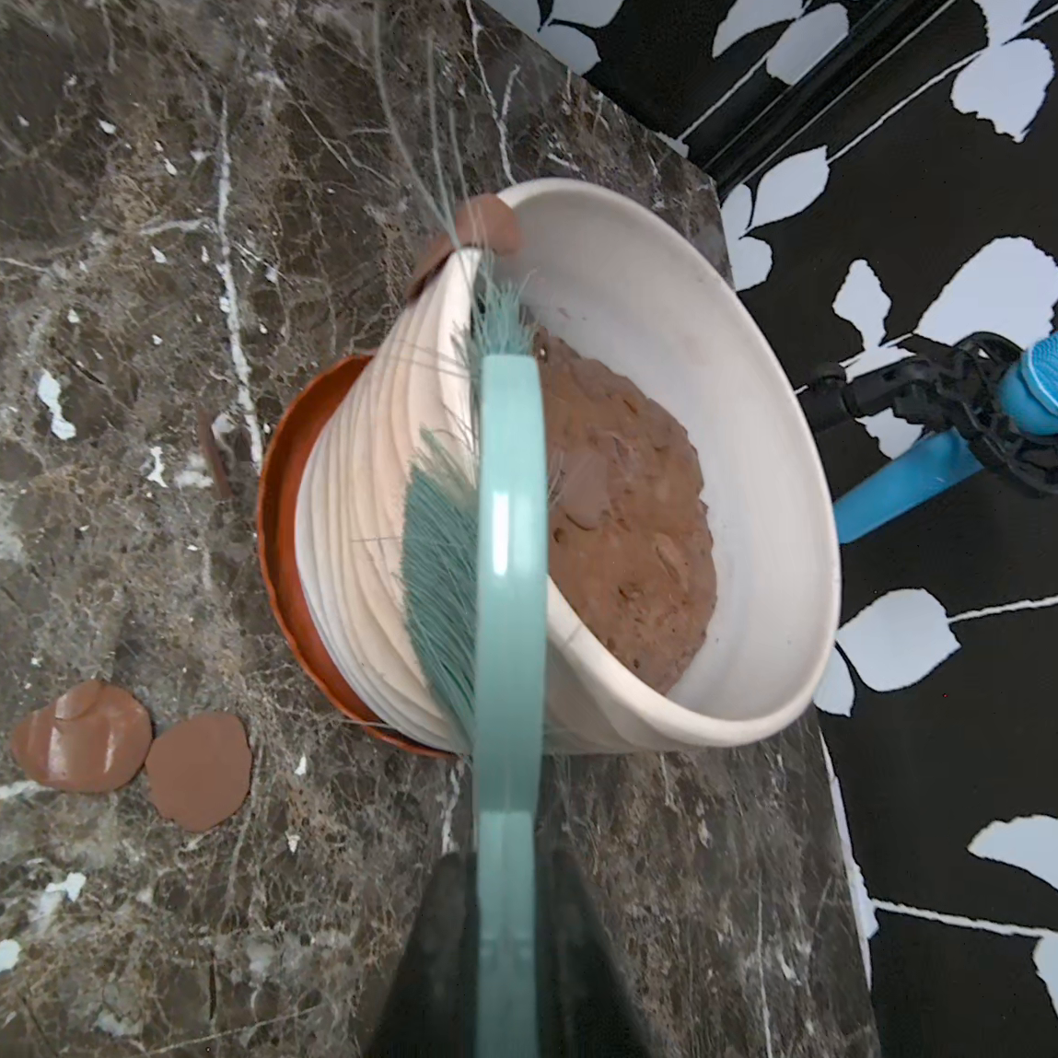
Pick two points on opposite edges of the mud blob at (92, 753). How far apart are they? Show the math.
Real size ≈ 3.9 cm
Edges: (59, 697), (113, 789)
Size in the image = √((113 − 59)² + (789 − 697)²) = 107 px
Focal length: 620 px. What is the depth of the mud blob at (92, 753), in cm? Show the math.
Depth = focal length × real size ÷ size in the image = 620 × 3.9 ÷ 107 = 22.6 cm
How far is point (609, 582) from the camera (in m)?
0.268
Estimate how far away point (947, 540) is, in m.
0.509
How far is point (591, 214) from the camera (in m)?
0.247
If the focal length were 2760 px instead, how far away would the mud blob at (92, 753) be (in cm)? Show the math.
Depth = focal length × real size ÷ size in the image = 2760 × 3.9 ÷ 107 = 100.6 cm
